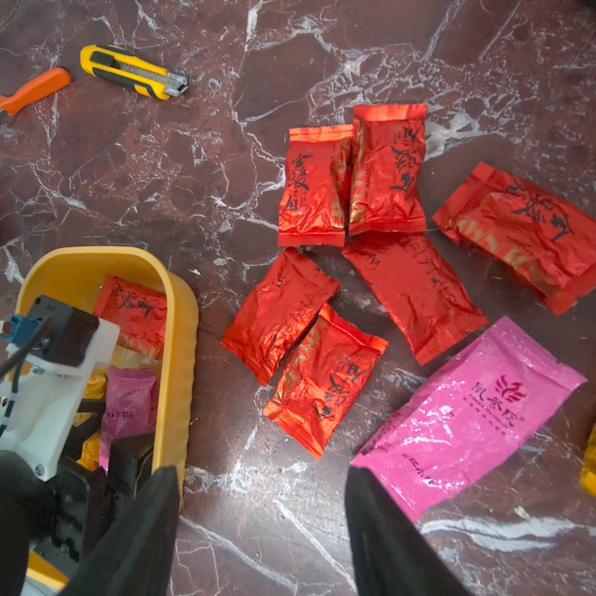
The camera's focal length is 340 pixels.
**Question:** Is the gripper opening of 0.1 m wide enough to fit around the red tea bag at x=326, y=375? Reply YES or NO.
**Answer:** YES

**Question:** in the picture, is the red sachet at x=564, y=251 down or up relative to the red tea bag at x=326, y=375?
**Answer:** up

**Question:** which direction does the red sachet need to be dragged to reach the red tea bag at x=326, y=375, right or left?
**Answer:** left

